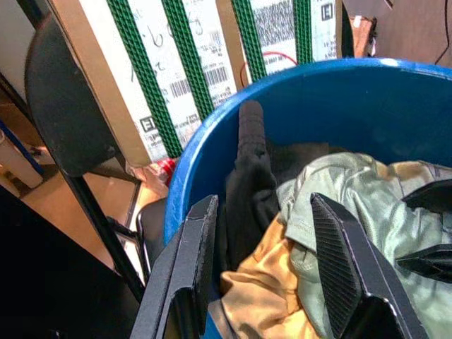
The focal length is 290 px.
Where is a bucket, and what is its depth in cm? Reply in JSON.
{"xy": [385, 109], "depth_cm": 27.9}
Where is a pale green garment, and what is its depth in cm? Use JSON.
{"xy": [369, 188], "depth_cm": 24.5}
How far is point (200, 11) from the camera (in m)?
0.226
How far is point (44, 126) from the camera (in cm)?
31.3
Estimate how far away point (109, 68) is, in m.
0.221
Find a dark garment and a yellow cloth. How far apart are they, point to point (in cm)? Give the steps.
Dark garment: pixel (250, 208), depth: about 23.4 cm
Yellow cloth: pixel (261, 303), depth: about 20.6 cm
Difference across the image: about 6.5 cm
Depth difference = 23.4 - 20.6 = 2.8 cm
Straight-line distance = sqrt(difference across the image^2 + depth difference^2) = sqrt(6.5^2 + 2.8^2) = 7.1 cm
